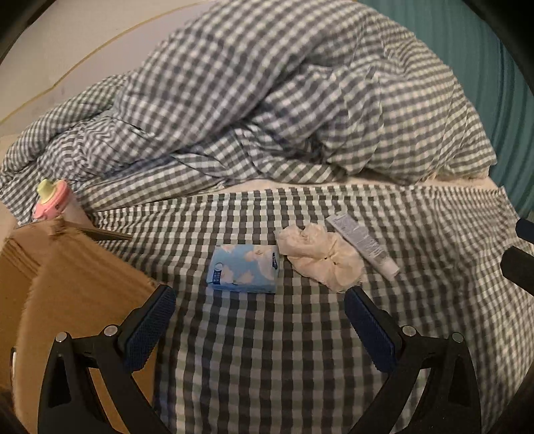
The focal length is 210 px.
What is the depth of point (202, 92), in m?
0.226
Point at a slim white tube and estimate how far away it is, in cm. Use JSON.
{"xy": [361, 245], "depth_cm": 22.1}
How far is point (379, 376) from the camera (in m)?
0.129
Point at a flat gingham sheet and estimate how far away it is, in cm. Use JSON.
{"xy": [300, 350], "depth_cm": 16.4}
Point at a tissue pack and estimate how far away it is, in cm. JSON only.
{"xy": [245, 272], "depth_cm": 20.6}
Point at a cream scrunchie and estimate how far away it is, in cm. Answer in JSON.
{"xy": [320, 260], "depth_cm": 19.9}
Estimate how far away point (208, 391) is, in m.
0.141
